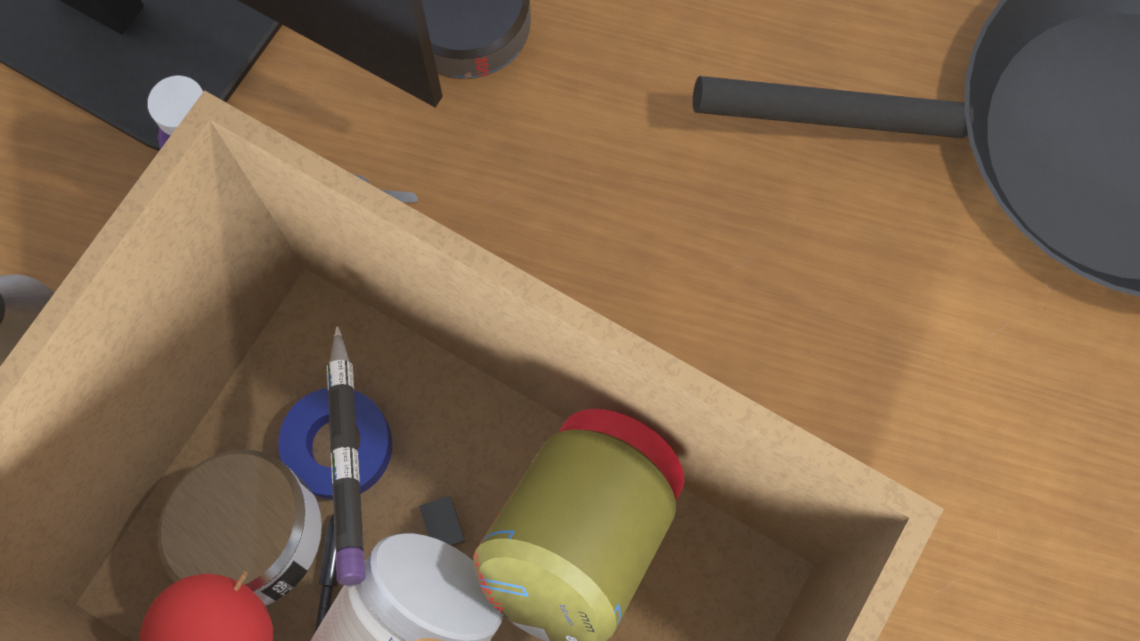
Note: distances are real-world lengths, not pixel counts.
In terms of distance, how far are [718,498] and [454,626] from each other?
0.192 meters

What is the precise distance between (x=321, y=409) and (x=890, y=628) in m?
0.355

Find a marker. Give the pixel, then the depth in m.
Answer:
(345, 467), 0.627 m

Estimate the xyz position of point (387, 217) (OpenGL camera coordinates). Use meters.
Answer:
(-0.082, 0.046, -0.569)

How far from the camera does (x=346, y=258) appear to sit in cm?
69.4

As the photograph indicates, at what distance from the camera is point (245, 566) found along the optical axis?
0.677 meters

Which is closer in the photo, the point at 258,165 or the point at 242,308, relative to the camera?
the point at 258,165

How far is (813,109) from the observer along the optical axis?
2.486 feet

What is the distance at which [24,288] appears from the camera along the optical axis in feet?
2.172

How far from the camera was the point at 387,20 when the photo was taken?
0.636 metres

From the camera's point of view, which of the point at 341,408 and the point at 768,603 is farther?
the point at 768,603

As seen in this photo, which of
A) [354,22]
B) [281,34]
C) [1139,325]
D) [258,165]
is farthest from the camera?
[281,34]

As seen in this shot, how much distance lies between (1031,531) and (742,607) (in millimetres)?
179

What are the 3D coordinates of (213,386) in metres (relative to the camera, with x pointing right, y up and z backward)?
(-0.212, -0.040, -0.754)

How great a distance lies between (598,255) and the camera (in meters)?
0.797

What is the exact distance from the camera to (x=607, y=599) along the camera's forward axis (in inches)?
22.65

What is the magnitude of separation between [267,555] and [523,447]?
165mm

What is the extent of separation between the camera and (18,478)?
0.594 m
